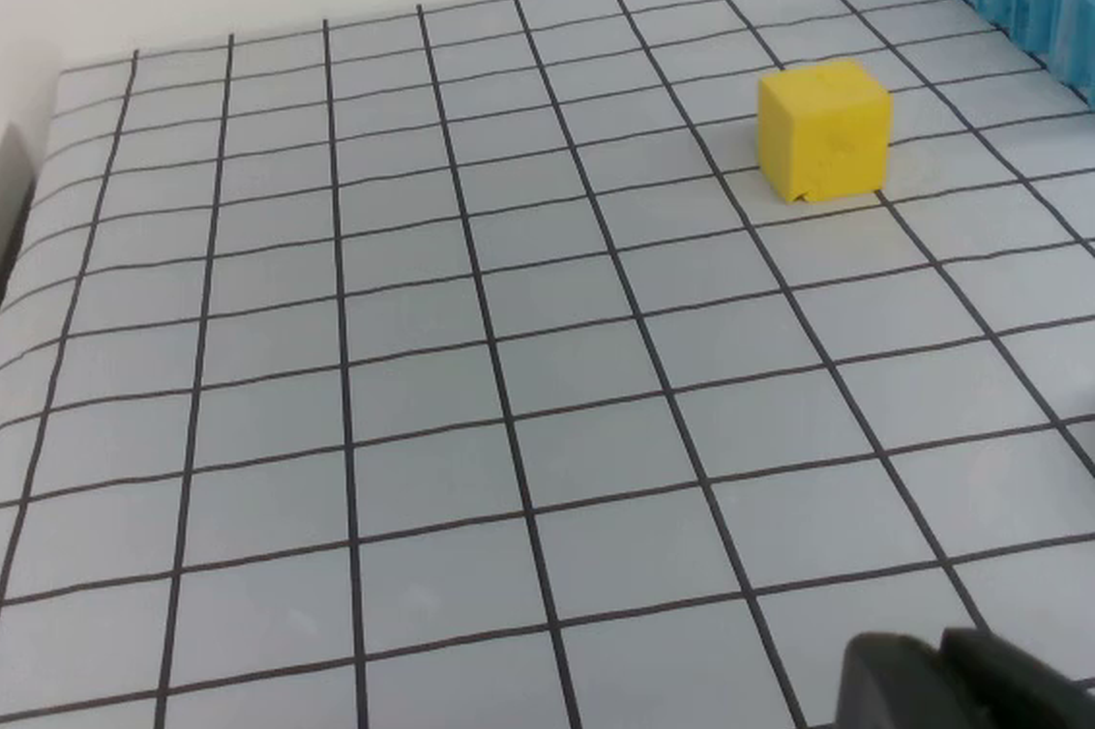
Is the breadth of the yellow cube smaller than 0.03m? Write 1 for yes and 0 for no.

0

Let me know the depth of the yellow cube.

0.427m

